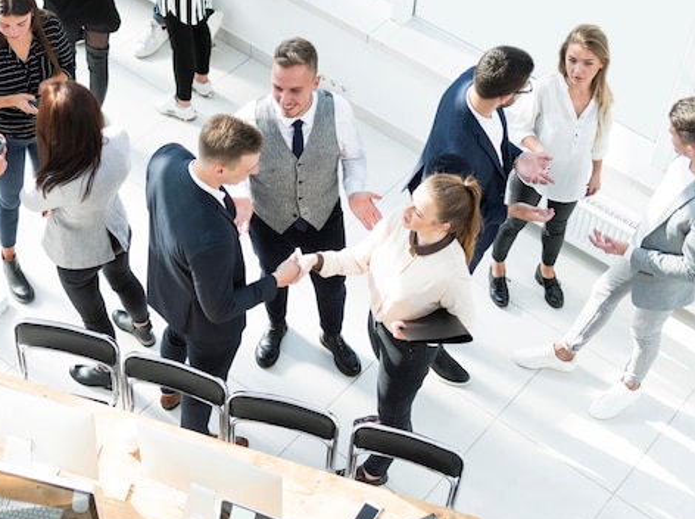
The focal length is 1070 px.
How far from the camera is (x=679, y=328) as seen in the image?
224 inches

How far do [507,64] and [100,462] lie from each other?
7.13 ft

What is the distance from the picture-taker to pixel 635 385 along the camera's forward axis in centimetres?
517

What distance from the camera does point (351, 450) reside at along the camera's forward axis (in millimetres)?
4326

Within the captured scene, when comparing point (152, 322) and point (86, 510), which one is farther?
point (152, 322)

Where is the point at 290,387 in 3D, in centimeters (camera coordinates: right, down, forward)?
(-28, 63, 528)

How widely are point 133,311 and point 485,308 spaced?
185 centimetres

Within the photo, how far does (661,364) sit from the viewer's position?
551 centimetres

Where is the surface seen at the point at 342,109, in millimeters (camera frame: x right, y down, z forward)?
(-21, -602, 4334)

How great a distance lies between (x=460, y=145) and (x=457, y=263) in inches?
21.2

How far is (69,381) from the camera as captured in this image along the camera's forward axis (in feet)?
17.0

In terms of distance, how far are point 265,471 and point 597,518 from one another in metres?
2.03

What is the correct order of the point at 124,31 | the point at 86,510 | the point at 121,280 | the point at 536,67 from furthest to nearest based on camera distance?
the point at 124,31, the point at 536,67, the point at 121,280, the point at 86,510

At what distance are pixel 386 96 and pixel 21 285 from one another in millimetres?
2361

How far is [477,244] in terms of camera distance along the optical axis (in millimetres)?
4754

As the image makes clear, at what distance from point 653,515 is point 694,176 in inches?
63.4

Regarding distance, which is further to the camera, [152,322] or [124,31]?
[124,31]

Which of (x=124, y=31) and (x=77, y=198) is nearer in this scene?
(x=77, y=198)

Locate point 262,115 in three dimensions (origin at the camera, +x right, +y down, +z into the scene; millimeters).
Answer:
(-336, -569, 4252)

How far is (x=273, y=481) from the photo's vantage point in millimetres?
3514

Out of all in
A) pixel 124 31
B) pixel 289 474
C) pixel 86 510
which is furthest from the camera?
pixel 124 31

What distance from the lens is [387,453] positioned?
13.8 ft

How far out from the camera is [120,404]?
16.7ft
